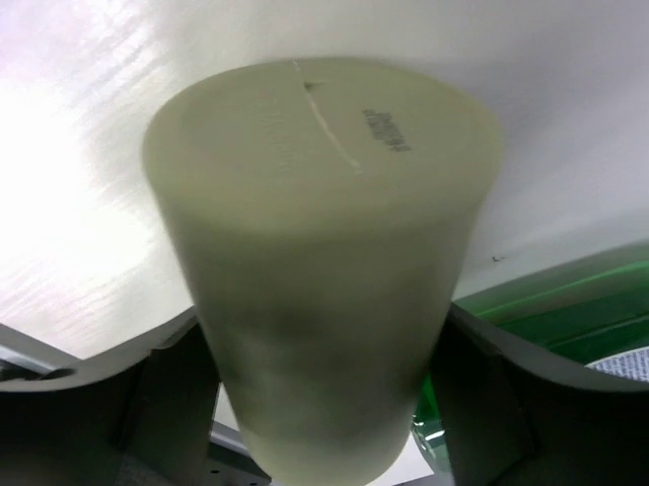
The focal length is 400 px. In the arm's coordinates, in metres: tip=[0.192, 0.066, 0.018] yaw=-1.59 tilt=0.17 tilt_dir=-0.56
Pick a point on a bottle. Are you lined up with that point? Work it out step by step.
Bottle: at (300, 294)
Spot straight below the gripper: (323, 298)
Error right in the image ≈ -0.007 m
Error up in the image ≈ 0.056 m
Image right, in the arm's axes = (cos(yaw), sin(yaw)) = (cos(-1.59), sin(-1.59)) = (-0.019, -1.000)
Image up, in the arm's axes = (-sin(yaw), cos(yaw)) = (1.000, -0.019)
Move = error right * image right + error up * image up = -0.007 * (-0.019, -1.000) + 0.056 * (1.000, -0.019) = (0.056, 0.006) m
New position = tip + move = (0.192, 0.066) + (0.056, 0.006) = (0.248, 0.072) m
Distance to move = sqrt(0.056^2 + 0.006^2) = 0.056 m
Lined up (within 0.02 m)? 0.056 >= 0.02, so no
